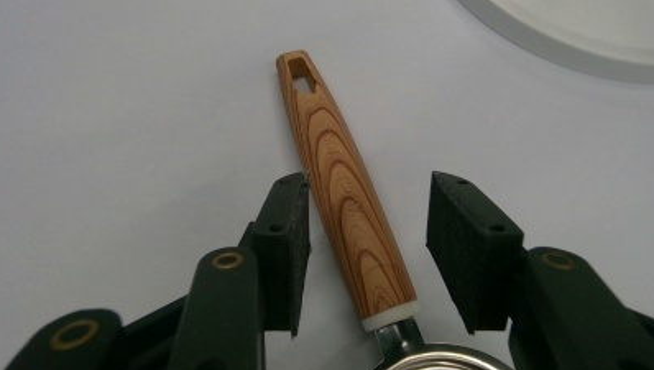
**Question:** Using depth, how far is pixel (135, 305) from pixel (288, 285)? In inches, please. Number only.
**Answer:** 3.3

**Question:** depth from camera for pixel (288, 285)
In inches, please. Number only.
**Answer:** 3.0

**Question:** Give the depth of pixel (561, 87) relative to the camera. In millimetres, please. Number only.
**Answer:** 172

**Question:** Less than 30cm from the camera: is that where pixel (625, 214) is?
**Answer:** Yes.

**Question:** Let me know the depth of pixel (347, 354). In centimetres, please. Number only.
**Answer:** 12.4

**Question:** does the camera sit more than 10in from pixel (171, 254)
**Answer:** No.

